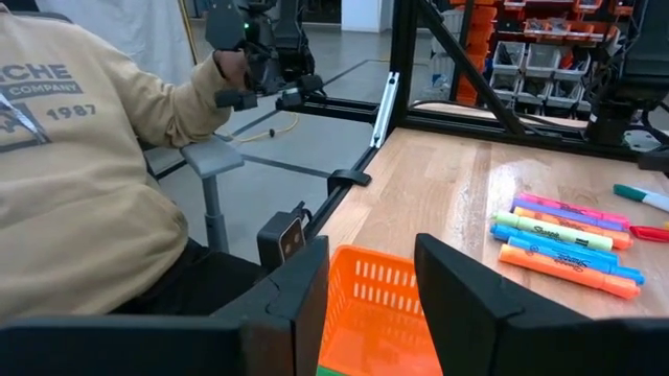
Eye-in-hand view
(1) I need to know: is the orange tray located at column 366, row 313 over 70 cm from the camera?
Solution: Nope.
(2) Is it the case that the point at column 399, row 106 is closer to the camera than the point at column 649, row 288?
Solution: Nope.
(3) Find out if the point at column 367, row 158 is farther than 70 cm from the camera
Solution: Nope.
(4) what depth is the point at column 585, row 280 at
Use centimetres. Tell me briefly.
Solution: Depth: 32.5 cm.
(5) Compute the norm of the vector from the orange tray located at column 366, row 313 to the point at column 399, row 106. Use centimetres. Tell me briefly.
Solution: 45.5 cm or so.
(6) Can you tell how far the point at column 300, row 43 is from the camera (centimetres)? Tell me briefly.
Solution: Roughly 65.1 cm from the viewpoint.
